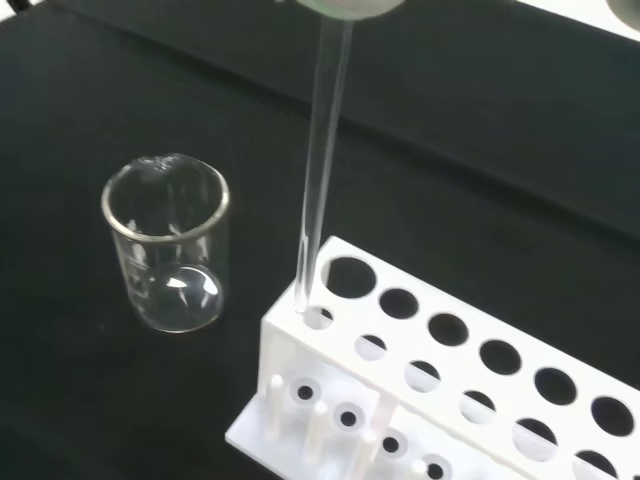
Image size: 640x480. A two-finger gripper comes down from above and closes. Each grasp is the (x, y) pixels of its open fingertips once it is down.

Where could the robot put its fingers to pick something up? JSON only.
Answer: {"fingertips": [[89, 237], [245, 219]]}

